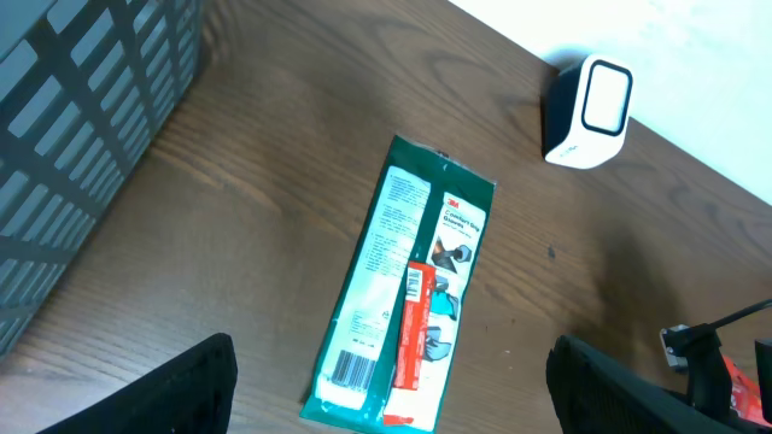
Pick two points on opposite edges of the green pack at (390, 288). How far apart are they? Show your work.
Physical span ≈ 12.7 cm
Edge pixels: (347, 275), (459, 311)
Apparent span = sqrt((459 - 347)^2 + (311 - 275)^2) = 118 px
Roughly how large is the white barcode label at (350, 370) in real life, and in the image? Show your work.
Physical span ≈ 3.6 cm
Edge pixels: (335, 365), (370, 377)
Apparent span = sqrt((370 - 335)^2 + (377 - 365)^2) = 37 px
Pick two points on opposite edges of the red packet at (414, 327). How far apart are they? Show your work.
Physical span ≈ 12.1 cm
Edge pixels: (408, 388), (422, 265)
Apparent span = sqrt((422 - 408)^2 + (388 - 265)^2) = 124 px
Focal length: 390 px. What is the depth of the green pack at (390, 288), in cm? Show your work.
Distance = focal length * physical span / apparent span = 390 * 12.7 / 118 = 42.0 cm
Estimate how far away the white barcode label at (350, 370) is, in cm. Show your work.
Distance = focal length * physical span / apparent span = 390 * 3.6 / 37 = 37.9 cm
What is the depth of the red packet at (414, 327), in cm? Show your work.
Distance = focal length * physical span / apparent span = 390 * 12.1 / 124 = 38.1 cm
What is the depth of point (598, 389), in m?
0.074
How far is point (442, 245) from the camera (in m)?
0.425
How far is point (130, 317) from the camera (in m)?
0.321
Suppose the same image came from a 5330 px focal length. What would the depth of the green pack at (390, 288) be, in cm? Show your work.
Distance = focal length * physical span / apparent span = 5330 * 12.7 / 118 = 573.7 cm
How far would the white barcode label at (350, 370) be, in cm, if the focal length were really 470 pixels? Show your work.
Distance = focal length * physical span / apparent span = 470 * 3.6 / 37 = 45.7 cm
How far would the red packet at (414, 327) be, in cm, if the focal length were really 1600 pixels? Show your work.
Distance = focal length * physical span / apparent span = 1600 * 12.1 / 124 = 156.1 cm
